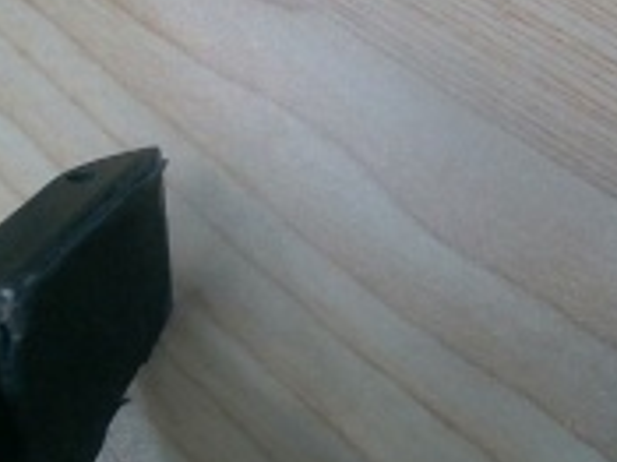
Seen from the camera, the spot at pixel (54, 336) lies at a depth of 0.073 metres.
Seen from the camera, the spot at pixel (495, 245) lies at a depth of 0.114 metres.
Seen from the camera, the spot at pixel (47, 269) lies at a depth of 0.071 metres.
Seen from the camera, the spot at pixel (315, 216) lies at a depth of 0.119 metres.
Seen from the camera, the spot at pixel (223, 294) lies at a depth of 0.117 metres.
